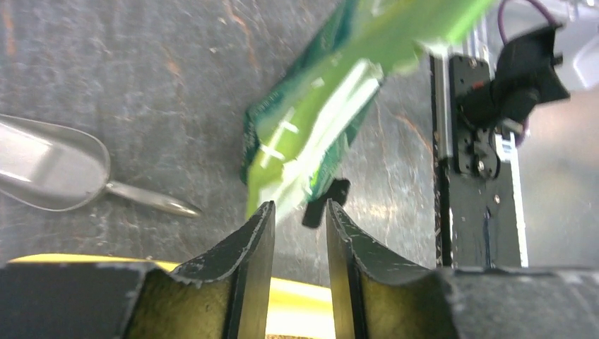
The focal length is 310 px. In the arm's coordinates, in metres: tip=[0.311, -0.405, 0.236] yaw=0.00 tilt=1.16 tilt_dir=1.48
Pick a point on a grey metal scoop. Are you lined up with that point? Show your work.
Grey metal scoop: pixel (55, 158)
Going straight down, the gripper lands at: (264, 236)
Error right in the picture ≈ -0.222 m
Error up in the picture ≈ 0.075 m
Picture right, in the arm's axes = (cos(yaw), sin(yaw)) = (cos(0.00), sin(0.00)) = (1.000, 0.000)
Picture up, in the arm's axes = (-sin(yaw), cos(yaw)) = (0.000, 1.000)
Move = error right * picture right + error up * picture up = -0.222 * (1.000, 0.000) + 0.075 * (0.000, 1.000) = (-0.222, 0.075) m
Goal = tip + move = (0.311, -0.405) + (-0.222, 0.075) = (0.089, -0.330) m
Distance to move = sqrt((-0.222)^2 + 0.075^2) = 0.234 m
Lined up (within 0.02 m)? 0.234 >= 0.02, so no
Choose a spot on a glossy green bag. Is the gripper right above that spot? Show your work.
Glossy green bag: pixel (371, 42)
Going straight down, the gripper lands at: (264, 236)
Error right in the picture ≈ 0.034 m
Error up in the picture ≈ 0.085 m
Picture right, in the arm's axes = (cos(yaw), sin(yaw)) = (cos(0.00), sin(0.00)) = (1.000, 0.000)
Picture up, in the arm's axes = (-sin(yaw), cos(yaw)) = (0.000, 1.000)
Move = error right * picture right + error up * picture up = 0.034 * (1.000, 0.000) + 0.085 * (0.000, 1.000) = (0.034, 0.085) m
Goal = tip + move = (0.311, -0.405) + (0.034, 0.085) = (0.345, -0.320) m
Distance to move = sqrt(0.034^2 + 0.085^2) = 0.092 m
Lined up (within 0.02 m)? 0.092 >= 0.02, so no
